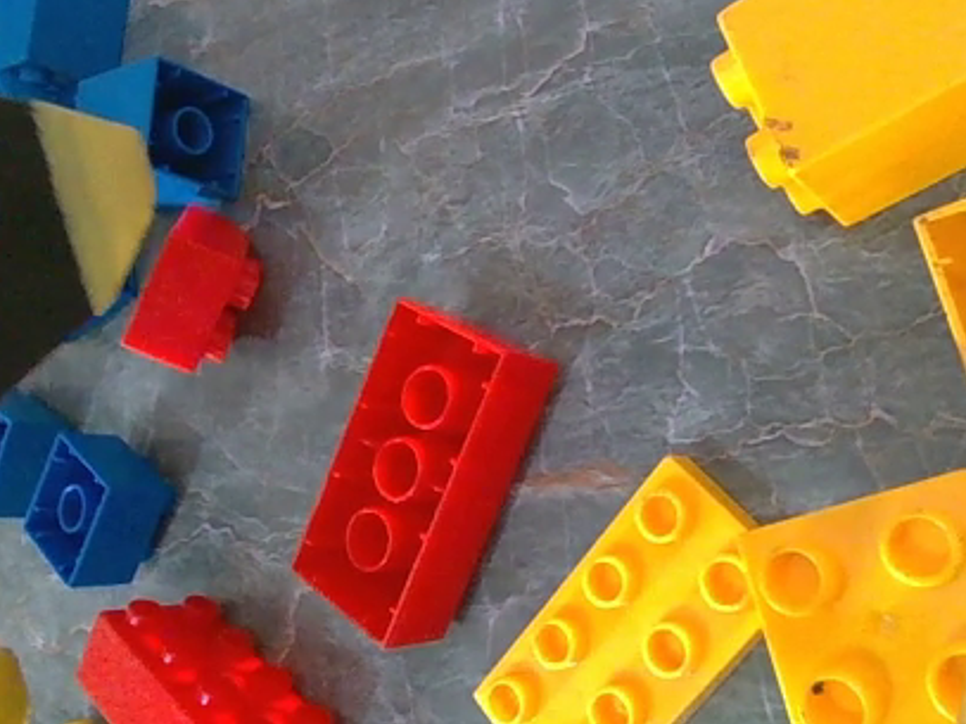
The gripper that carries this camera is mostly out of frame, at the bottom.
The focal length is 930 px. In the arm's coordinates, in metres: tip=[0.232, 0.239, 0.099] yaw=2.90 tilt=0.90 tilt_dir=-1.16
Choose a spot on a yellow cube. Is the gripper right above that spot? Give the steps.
Yellow cube: pixel (895, 58)
Spot straight below the gripper: (771, 638)
Error right in the image ≈ 0.032 m
Error up in the image ≈ 0.083 m
Image right, in the arm's axes = (cos(yaw), sin(yaw)) = (cos(2.90), sin(2.90)) = (-0.971, 0.239)
Image up, in the arm's axes = (-sin(yaw), cos(yaw)) = (-0.239, -0.971)
Move = error right × image right + error up × image up = 0.032 × (-0.971, 0.239) + 0.083 × (-0.239, -0.971) = (-0.051, -0.073) m
New position = tip + move = (0.232, 0.239) + (-0.051, -0.073) = (0.181, 0.166) m
Distance to move = √((-0.051)² + (-0.073)²) = 0.089 m
Lined up (within 0.02 m)? 0.089 ≥ 0.02, so no
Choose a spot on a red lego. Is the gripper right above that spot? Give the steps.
Red lego: pixel (452, 399)
Spot straight below the gripper: (771, 638)
Error right in the image ≈ -0.056 m
Error up in the image ≈ 0.044 m
Image right, in the arm's axes = (cos(yaw), sin(yaw)) = (cos(2.90), sin(2.90)) = (-0.971, 0.239)
Image up, in the arm's axes = (-sin(yaw), cos(yaw)) = (-0.239, -0.971)
Move = error right × image right + error up × image up = -0.056 × (-0.971, 0.239) + 0.044 × (-0.239, -0.971) = (0.044, -0.056) m
New position = tip + move = (0.232, 0.239) + (0.044, -0.056) = (0.276, 0.183) m
Distance to move = √(0.044² + (-0.056)²) = 0.071 m
Lined up (within 0.02 m)? 0.071 ≥ 0.02, so no
